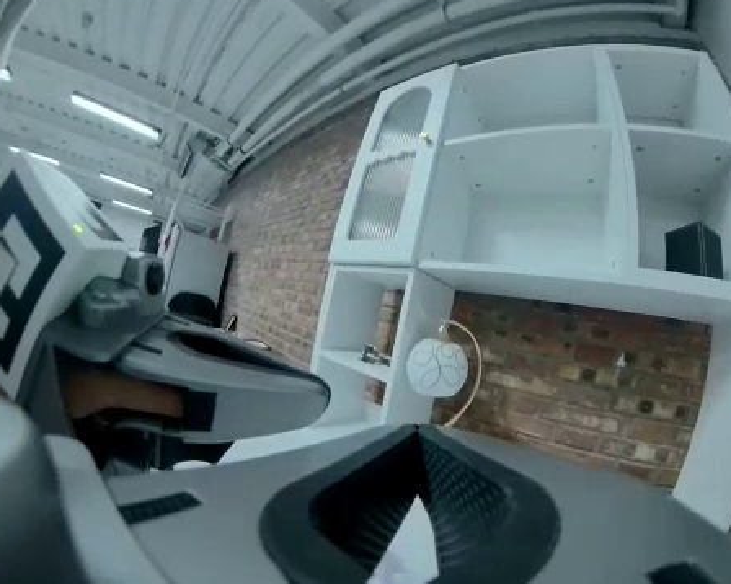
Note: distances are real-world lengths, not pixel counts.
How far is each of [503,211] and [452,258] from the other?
0.729 feet

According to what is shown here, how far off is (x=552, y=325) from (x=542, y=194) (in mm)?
378

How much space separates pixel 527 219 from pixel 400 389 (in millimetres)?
574

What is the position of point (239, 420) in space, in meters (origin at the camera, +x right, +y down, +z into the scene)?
(-0.056, 0.053, 0.096)

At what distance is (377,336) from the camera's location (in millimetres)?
959

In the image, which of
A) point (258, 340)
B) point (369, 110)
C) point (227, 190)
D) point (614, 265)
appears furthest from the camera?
point (227, 190)

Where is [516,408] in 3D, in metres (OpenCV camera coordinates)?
(0.407, 0.327, 0.552)

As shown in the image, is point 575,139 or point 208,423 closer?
point 208,423

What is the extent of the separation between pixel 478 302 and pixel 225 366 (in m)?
0.72

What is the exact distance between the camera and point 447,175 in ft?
1.91

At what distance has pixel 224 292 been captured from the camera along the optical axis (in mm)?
2566

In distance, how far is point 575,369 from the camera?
466 mm

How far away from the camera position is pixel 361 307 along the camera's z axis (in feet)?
2.60

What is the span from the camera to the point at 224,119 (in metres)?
2.60

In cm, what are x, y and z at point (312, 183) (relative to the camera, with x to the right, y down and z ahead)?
(-38.2, -74.4, 167.3)

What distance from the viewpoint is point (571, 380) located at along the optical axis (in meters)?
0.47

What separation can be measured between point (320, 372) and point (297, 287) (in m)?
0.87

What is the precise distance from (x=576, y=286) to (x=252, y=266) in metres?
2.23

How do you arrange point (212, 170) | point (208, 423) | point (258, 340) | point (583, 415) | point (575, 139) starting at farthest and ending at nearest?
point (212, 170)
point (258, 340)
point (583, 415)
point (575, 139)
point (208, 423)

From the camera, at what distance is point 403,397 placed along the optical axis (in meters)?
0.54

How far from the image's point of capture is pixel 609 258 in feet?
1.15

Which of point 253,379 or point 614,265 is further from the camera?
point 614,265
